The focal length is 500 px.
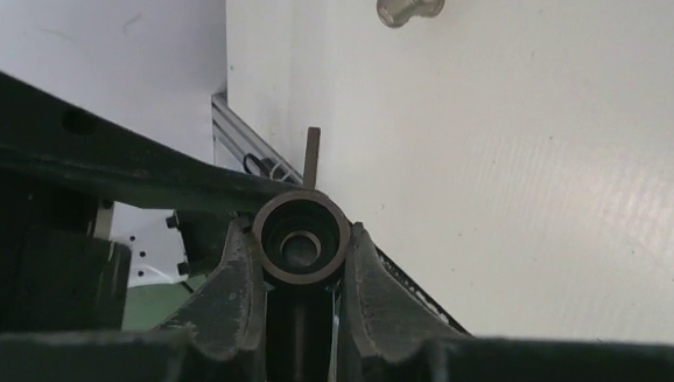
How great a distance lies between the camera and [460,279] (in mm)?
377

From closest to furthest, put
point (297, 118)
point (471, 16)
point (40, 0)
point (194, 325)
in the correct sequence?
point (194, 325), point (471, 16), point (297, 118), point (40, 0)

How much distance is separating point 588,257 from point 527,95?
0.316ft

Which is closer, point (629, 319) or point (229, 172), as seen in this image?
point (229, 172)

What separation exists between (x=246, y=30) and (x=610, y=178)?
0.49 metres

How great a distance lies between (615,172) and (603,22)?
74mm

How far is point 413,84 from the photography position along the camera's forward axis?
1.234 ft

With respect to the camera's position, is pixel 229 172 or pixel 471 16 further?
pixel 471 16

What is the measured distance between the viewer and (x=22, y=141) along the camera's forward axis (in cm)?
12.6

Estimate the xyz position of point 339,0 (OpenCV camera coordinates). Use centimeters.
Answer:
(0.2, -16.7, 43.6)

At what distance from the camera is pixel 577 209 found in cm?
28.1

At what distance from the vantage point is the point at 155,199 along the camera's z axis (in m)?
0.16

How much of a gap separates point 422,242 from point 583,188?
0.15 meters

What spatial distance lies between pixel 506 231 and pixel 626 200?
0.08m

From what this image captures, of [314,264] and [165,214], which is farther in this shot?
[165,214]

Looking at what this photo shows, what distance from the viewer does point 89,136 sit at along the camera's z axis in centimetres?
13.7

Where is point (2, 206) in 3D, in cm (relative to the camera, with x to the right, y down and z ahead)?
(-9.6, 0.4, 14.0)

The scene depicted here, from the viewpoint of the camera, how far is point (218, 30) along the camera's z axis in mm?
747

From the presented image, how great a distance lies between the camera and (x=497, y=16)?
11.76 inches

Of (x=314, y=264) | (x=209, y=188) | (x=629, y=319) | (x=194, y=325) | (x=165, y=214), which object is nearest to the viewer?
(x=194, y=325)

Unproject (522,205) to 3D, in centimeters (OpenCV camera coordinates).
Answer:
(11.4, 0.8, 31.3)

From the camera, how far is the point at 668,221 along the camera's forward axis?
241 millimetres

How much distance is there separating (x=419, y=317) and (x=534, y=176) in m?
0.24
